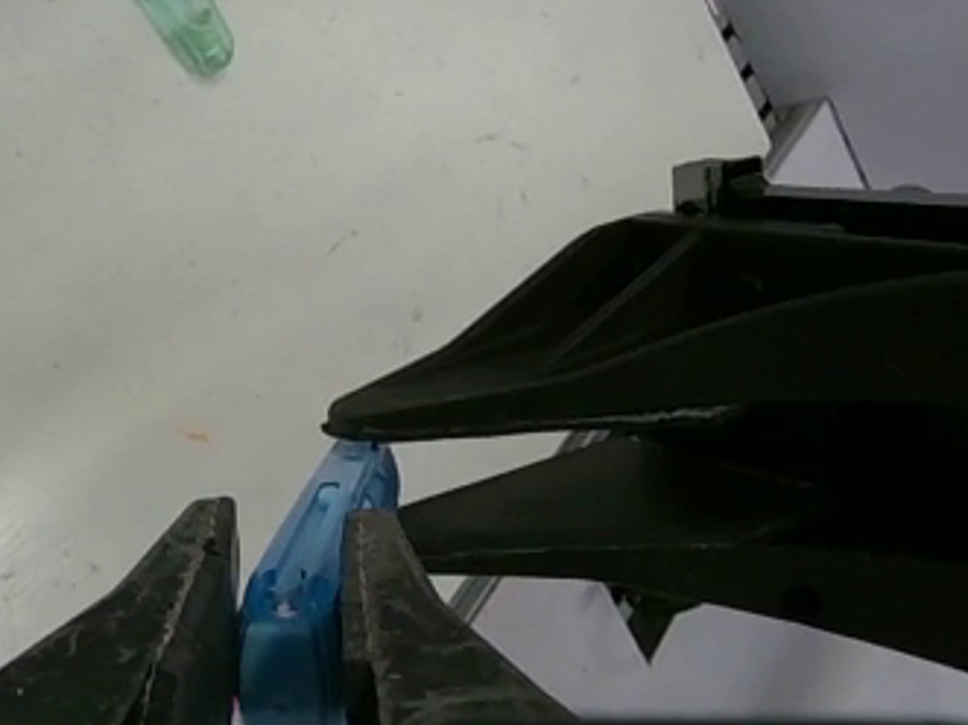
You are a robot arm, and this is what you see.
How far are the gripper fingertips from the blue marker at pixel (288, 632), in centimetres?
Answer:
Approx. 1.7 centimetres
